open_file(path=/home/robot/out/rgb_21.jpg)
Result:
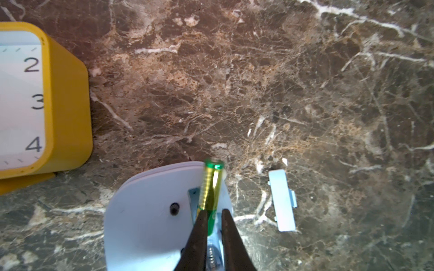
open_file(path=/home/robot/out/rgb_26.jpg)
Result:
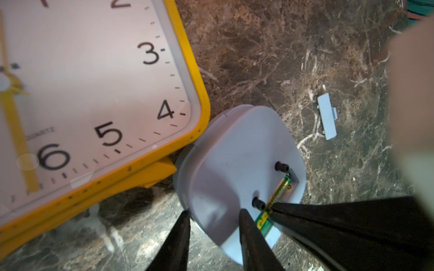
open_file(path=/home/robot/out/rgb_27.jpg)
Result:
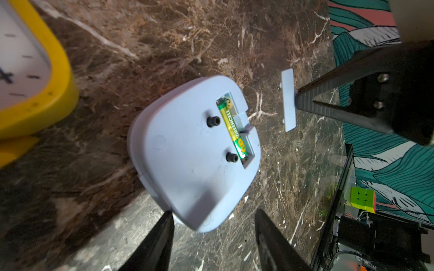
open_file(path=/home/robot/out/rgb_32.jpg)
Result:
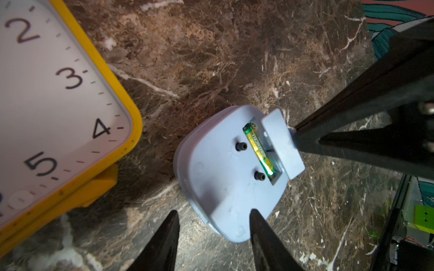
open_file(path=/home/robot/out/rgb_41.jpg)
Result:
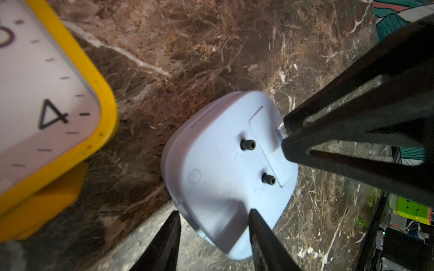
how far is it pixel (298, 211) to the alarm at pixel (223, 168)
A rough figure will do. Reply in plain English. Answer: The distance is about 172mm.
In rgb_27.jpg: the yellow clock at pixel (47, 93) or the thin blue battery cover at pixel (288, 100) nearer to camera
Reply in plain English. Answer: The yellow clock, by the look of it.
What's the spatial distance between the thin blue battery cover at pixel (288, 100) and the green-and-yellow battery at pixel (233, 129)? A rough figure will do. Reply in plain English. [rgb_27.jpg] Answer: That's roughly 74mm.
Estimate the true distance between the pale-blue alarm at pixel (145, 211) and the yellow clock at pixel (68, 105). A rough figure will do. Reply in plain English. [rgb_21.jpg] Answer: Roughly 94mm.
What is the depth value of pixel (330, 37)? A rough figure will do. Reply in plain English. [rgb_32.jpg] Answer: Somewhere near 283mm.
